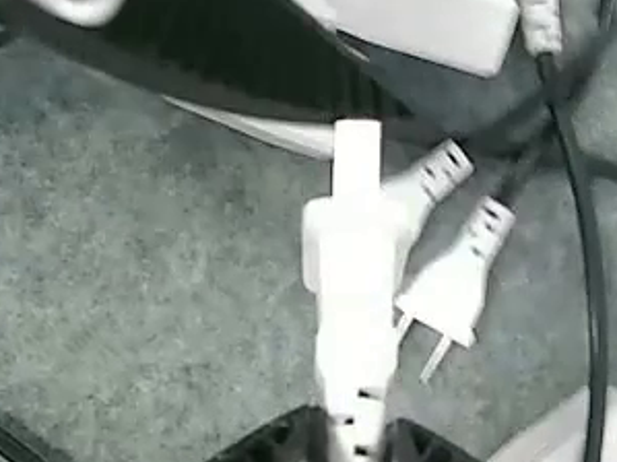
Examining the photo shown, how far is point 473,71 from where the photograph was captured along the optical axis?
0.240m

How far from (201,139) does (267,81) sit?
0.135 metres

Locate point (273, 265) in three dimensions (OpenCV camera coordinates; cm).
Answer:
(-1.0, 0.9, 25.9)

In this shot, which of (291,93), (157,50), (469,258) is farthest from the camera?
(469,258)

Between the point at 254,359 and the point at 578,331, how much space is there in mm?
94

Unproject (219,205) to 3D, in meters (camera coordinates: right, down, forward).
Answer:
(-0.024, -0.007, 0.258)

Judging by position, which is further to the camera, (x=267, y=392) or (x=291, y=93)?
(x=267, y=392)

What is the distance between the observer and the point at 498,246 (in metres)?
0.263

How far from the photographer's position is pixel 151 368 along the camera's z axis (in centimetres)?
25.6

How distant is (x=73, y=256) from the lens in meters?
0.255

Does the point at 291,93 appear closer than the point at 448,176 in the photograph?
Yes

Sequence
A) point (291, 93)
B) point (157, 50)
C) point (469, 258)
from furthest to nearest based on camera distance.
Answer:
point (469, 258) → point (291, 93) → point (157, 50)

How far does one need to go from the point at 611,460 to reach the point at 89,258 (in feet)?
0.488

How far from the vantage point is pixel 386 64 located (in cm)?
26.1

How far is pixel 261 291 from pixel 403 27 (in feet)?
0.263

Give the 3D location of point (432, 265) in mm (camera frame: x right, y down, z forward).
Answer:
(34, 9, 251)

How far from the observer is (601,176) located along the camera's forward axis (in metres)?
0.264

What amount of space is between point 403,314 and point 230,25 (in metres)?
0.152

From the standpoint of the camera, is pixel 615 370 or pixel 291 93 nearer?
pixel 291 93

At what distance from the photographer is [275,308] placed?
0.848 ft

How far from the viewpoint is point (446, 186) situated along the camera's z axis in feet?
0.834

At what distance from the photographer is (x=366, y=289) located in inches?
5.02
